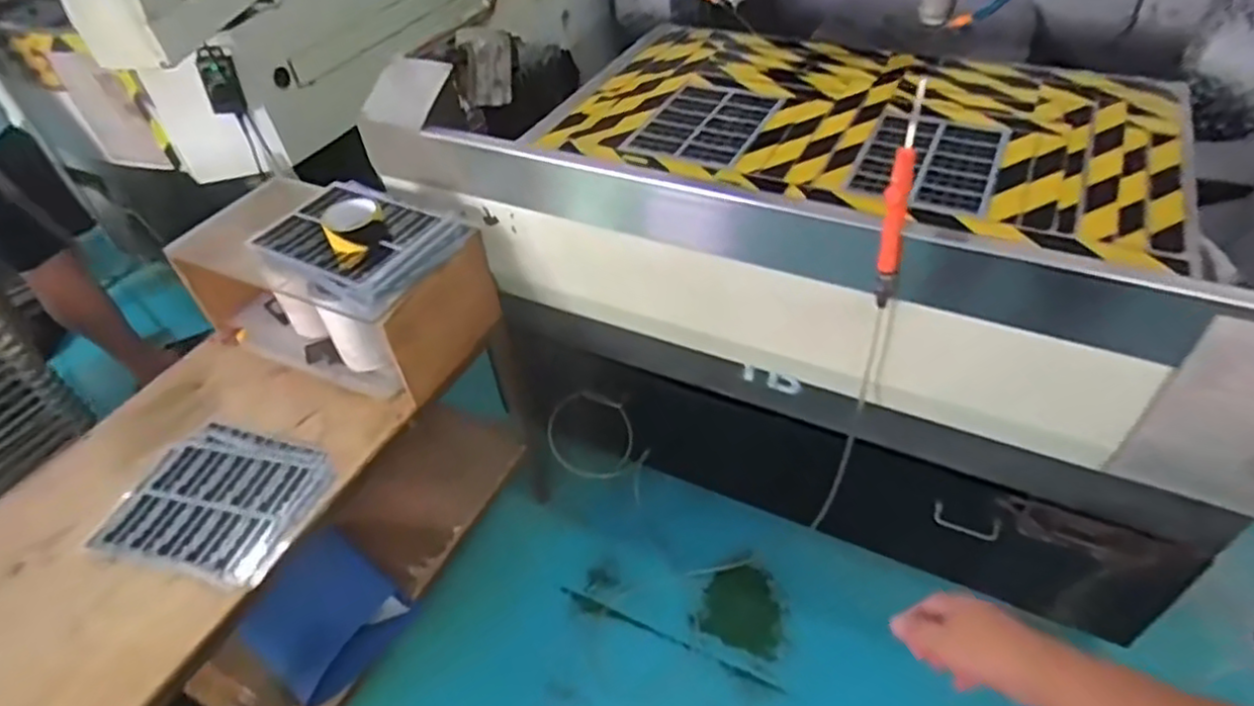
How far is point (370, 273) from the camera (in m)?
1.107
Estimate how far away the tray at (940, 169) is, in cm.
106.4
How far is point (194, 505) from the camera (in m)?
1.044
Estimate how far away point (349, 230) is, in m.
1.066
